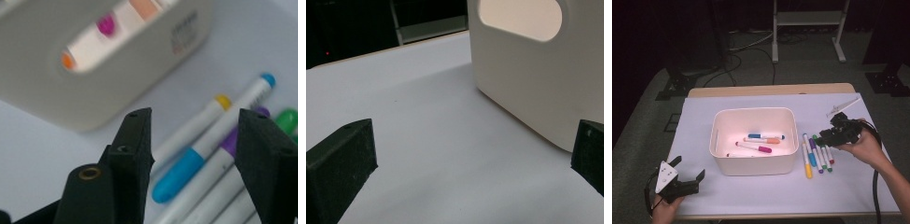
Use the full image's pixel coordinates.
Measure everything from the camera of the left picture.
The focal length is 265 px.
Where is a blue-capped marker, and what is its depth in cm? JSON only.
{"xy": [197, 161], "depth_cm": 20.2}
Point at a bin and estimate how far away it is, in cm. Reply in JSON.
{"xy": [32, 67], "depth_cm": 12.5}
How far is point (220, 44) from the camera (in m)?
0.24
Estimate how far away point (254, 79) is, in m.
0.23
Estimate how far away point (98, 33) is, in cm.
25.8
